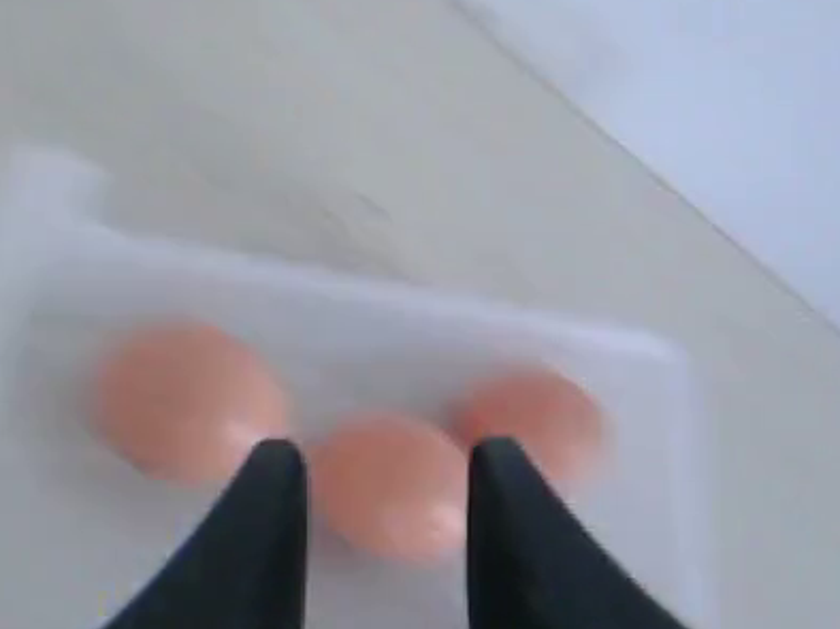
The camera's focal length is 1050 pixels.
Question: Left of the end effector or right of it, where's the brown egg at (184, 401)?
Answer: left

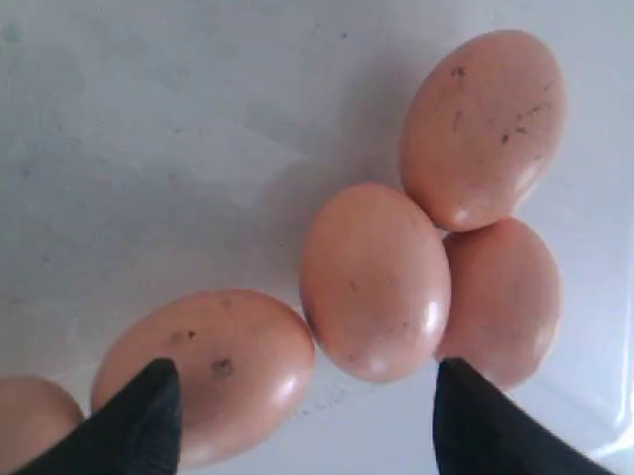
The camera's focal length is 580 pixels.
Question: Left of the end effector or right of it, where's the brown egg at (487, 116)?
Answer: right

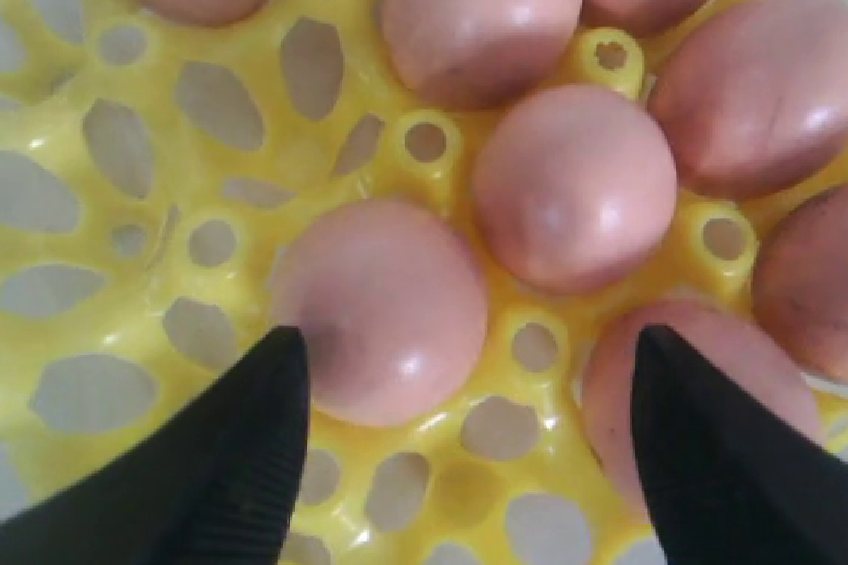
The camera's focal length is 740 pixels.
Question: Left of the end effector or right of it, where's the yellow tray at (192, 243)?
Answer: left

